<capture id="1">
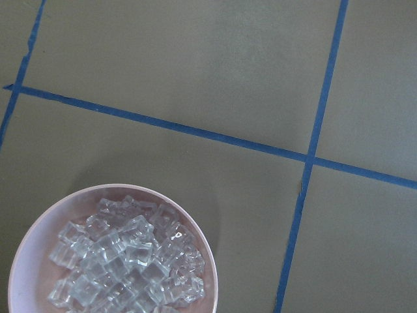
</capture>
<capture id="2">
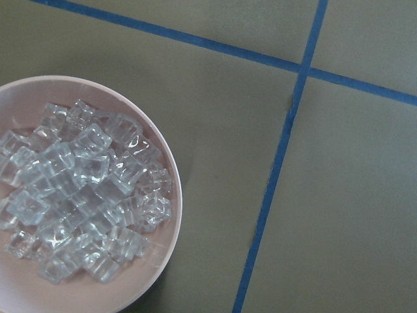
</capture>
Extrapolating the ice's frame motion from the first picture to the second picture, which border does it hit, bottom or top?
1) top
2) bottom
1) top
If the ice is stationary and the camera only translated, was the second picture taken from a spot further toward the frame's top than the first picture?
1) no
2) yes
1) no
